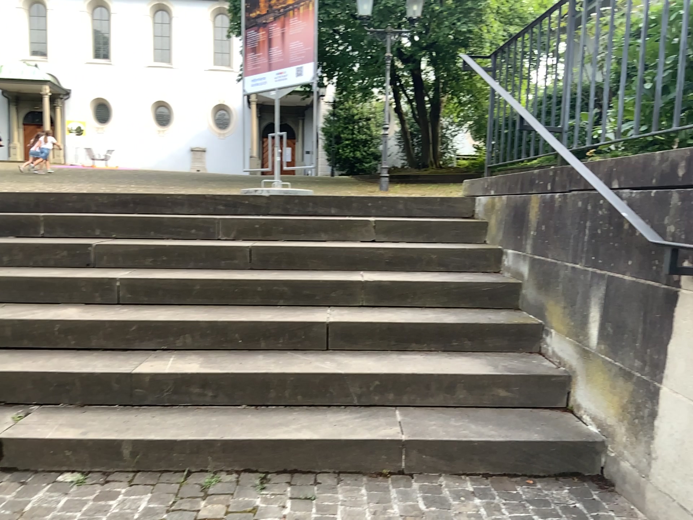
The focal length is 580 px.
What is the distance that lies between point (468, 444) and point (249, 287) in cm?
145

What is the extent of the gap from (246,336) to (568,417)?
144cm

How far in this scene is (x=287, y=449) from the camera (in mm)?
2189

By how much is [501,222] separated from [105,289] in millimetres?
2233

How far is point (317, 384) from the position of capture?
7.96ft

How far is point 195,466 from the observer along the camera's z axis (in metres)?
2.14

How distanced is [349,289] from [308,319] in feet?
1.16

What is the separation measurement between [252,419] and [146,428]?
0.40m

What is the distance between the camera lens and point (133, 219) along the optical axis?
152 inches

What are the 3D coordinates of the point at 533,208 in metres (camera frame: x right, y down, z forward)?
(0.95, -0.26, 2.87)

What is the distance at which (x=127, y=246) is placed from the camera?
11.3 ft

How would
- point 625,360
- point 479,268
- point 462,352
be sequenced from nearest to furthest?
point 625,360 → point 462,352 → point 479,268

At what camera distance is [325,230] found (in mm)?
3684

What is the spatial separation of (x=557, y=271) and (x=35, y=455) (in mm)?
2245

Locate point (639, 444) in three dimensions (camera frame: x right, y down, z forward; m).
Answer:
(0.98, 0.61, 1.91)

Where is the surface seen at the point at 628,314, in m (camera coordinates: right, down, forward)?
(1.00, 0.19, 2.01)

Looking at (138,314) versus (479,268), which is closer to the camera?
(138,314)

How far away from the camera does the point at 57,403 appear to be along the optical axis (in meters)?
2.39

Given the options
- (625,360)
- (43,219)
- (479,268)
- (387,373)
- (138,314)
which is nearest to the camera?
(625,360)

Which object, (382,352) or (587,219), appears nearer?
(587,219)

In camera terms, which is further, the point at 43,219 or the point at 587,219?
the point at 43,219

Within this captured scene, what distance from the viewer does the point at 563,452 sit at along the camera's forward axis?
2.13 metres

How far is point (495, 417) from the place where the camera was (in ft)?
7.66
